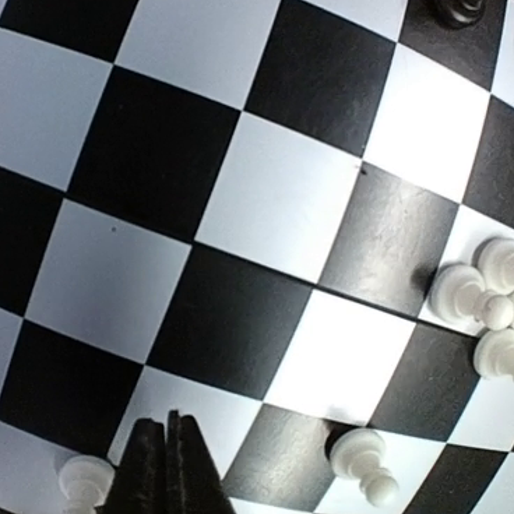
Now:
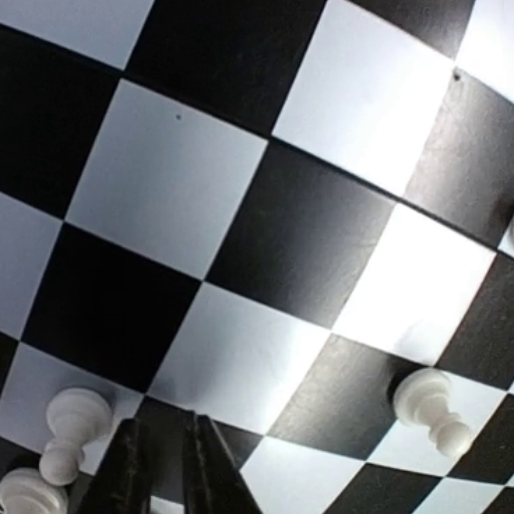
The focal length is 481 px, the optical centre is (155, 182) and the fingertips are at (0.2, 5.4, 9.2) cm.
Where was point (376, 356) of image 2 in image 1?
[309, 421]
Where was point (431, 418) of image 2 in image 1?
[361, 473]
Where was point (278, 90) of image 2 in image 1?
[198, 201]
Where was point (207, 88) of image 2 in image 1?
[136, 204]
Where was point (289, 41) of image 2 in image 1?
[206, 157]
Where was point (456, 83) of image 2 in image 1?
[363, 177]
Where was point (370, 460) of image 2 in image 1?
[317, 511]
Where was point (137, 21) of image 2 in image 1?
[75, 148]
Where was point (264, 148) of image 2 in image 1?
[189, 252]
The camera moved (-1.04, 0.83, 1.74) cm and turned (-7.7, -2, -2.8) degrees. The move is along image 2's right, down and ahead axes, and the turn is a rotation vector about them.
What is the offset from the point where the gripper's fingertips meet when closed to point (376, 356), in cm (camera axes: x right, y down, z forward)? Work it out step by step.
In image 1: (309, 421)
Lens distortion: too large to triangulate
Depth by eye ≈ 9.9 cm
Right of the camera ≈ 5.1 cm
Down from the camera ≈ 4.1 cm
From the fingertips = (right, down, depth) − fingertips = (5.1, 4.1, 9.9) − (0.2, 5.4, 9.2) = (4.9, -1.3, 0.7) cm
Between the fingers? maybe
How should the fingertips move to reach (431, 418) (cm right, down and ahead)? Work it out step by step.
In image 1: (361, 473)
Lens distortion: too large to triangulate
Depth by eye ≈ 8.7 cm
Right of the camera ≈ 6.2 cm
Down from the camera ≈ 5.3 cm
From the fingertips = (right, down, depth) − fingertips = (6.2, 5.3, 8.7) − (0.2, 5.4, 9.2) = (6.0, -0.1, -0.5) cm
Between the fingers? no
